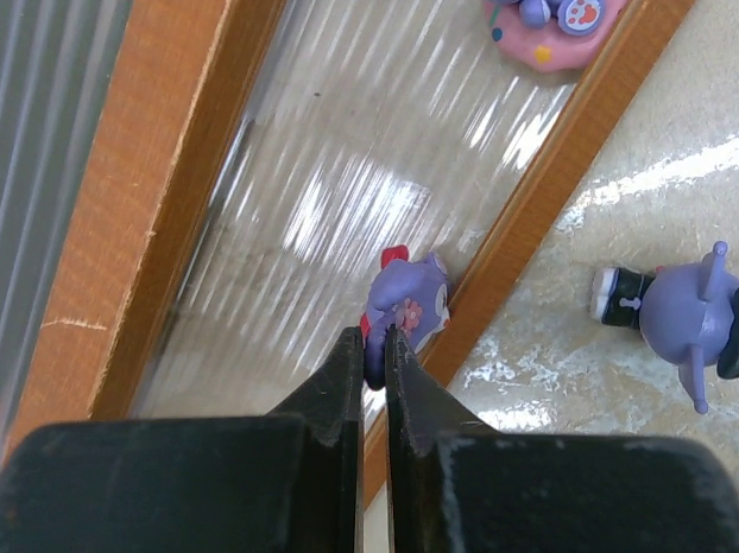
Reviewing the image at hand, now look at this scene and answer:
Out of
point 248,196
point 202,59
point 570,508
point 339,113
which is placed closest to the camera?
point 570,508

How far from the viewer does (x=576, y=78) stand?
0.187 meters

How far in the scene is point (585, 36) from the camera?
0.165 meters

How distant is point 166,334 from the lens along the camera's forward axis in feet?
1.012

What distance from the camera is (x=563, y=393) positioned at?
0.200m

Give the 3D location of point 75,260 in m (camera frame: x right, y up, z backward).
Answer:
(-0.056, 0.003, -0.090)

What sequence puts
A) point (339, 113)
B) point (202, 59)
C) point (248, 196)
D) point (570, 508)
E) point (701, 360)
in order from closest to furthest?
point (570, 508) → point (202, 59) → point (701, 360) → point (339, 113) → point (248, 196)

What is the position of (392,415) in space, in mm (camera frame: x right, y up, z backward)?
(4, -25, -83)

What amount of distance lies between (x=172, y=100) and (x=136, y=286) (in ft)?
0.109

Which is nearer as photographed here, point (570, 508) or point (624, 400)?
point (570, 508)

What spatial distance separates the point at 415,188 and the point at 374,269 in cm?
4.5

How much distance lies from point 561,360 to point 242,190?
0.192 m

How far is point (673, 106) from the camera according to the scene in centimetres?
17.4

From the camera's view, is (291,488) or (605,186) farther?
(605,186)

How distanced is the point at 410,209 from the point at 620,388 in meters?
0.121

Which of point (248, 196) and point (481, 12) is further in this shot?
point (248, 196)

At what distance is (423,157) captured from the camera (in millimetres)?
221

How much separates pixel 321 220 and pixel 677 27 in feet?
0.567

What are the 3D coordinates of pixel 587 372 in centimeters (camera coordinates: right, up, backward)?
(9.3, -4.1, -19.5)

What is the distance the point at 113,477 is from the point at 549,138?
176 millimetres

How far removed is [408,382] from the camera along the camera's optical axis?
98 millimetres

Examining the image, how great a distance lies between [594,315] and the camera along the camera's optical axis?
0.183 metres

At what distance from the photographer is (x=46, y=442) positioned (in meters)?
0.034
